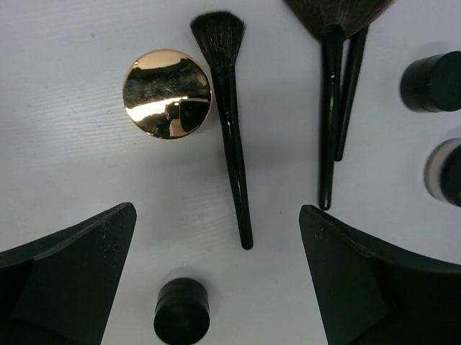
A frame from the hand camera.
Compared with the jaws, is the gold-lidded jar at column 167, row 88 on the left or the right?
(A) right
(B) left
(B)
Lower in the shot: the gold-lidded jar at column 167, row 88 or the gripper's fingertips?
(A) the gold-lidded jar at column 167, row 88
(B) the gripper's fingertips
(B)
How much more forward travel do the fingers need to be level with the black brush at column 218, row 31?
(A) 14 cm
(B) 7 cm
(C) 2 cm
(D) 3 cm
(A)
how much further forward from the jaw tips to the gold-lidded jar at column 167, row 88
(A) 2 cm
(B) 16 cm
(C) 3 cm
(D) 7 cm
(D)
